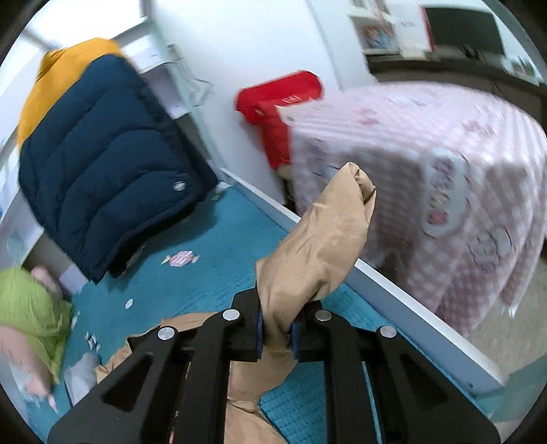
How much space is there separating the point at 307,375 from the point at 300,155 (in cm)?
35.7

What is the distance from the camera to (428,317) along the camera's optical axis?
195 mm

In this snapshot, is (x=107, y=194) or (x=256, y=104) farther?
(x=256, y=104)

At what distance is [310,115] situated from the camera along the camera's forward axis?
0.367 m

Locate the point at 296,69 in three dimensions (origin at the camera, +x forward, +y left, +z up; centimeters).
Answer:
(91.4, -12.3, 82.6)

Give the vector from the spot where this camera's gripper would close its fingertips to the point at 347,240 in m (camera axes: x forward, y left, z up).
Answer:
(-0.045, -0.030, 0.029)

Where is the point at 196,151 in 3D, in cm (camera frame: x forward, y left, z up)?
(62.8, 25.1, 23.2)

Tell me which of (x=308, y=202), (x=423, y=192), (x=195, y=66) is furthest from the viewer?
(x=195, y=66)

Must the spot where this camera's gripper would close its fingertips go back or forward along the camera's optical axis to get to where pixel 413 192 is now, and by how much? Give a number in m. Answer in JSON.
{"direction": "forward", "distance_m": 0.053}

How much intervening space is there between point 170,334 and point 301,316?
5.3cm

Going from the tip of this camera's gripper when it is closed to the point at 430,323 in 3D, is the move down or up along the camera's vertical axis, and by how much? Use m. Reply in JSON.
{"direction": "down", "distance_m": 0.092}

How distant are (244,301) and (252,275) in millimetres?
398

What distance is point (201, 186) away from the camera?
601mm

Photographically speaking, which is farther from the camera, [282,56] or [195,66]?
[282,56]

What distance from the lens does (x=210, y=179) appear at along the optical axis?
0.688 metres

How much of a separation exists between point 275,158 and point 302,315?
0.943m

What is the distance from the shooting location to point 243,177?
3.568 feet

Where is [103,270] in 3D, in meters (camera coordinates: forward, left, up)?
(0.510, 0.558, -0.157)

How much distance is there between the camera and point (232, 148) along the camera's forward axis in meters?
0.987

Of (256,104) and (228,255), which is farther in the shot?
(256,104)

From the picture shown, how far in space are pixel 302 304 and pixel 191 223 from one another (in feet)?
2.529

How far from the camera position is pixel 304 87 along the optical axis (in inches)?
34.33

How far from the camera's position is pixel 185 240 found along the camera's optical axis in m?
0.702

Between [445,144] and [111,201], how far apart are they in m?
0.753

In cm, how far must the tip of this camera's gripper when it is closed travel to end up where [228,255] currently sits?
45.0

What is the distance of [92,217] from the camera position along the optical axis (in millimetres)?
477

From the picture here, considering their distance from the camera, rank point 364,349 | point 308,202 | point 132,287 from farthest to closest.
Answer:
point 132,287 → point 308,202 → point 364,349
